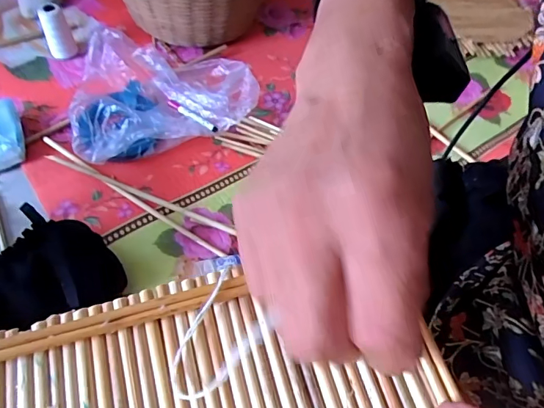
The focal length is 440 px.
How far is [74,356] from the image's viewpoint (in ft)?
0.617

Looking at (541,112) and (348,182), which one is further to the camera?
(541,112)

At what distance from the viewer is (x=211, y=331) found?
0.201m

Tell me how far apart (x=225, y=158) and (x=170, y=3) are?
0.325 meters

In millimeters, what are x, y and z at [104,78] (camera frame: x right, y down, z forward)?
(-299, -223, 795)

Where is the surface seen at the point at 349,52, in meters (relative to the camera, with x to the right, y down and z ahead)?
(0.033, -0.066, 0.192)

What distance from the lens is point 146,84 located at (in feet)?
2.696

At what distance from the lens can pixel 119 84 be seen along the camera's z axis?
0.808 meters

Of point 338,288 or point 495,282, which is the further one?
point 495,282

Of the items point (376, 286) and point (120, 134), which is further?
point (120, 134)

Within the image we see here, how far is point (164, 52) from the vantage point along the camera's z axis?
3.286 feet

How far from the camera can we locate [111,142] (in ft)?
2.439

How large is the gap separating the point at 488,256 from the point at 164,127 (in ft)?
2.056

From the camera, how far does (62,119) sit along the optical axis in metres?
0.848

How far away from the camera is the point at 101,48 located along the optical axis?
0.777 meters

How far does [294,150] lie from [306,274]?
0.046m

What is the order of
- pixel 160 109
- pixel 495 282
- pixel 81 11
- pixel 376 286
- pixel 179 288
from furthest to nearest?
pixel 81 11, pixel 160 109, pixel 495 282, pixel 179 288, pixel 376 286

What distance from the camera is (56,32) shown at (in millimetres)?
874

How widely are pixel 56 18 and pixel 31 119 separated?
20.2 cm

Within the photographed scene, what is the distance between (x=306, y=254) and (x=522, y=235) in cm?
12.6

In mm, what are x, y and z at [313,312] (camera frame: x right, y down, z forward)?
(14, 36, 148)

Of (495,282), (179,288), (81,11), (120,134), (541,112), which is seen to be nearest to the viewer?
(541,112)

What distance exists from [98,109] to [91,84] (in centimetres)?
8.4
